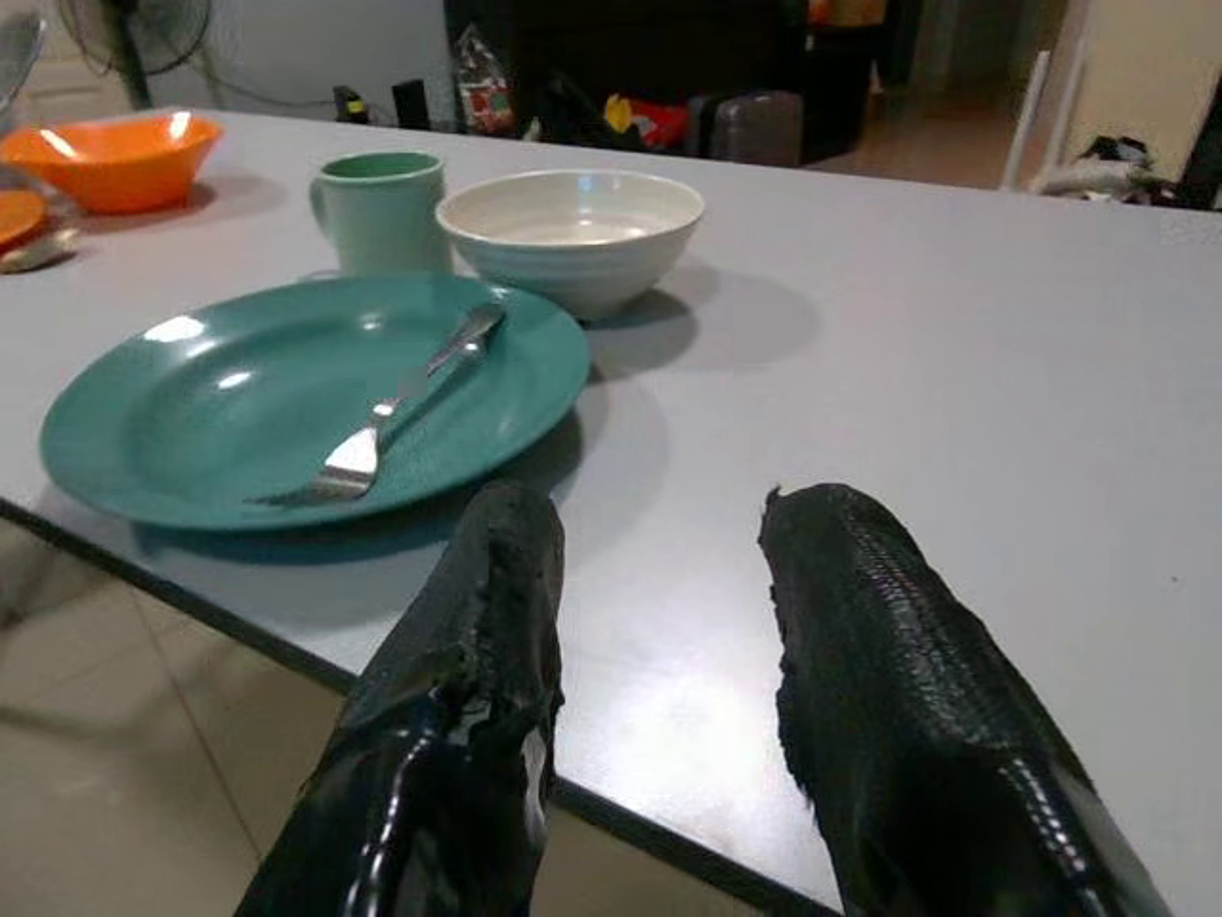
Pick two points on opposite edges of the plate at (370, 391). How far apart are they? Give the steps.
Real size ≈ 22.1 cm
Endpoints: (44, 464), (586, 344)
Apparent size = √((586 - 44)² + (464 - 344)²) = 555 px
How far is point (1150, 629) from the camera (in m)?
0.244
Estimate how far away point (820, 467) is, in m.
0.323
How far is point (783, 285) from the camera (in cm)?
49.1
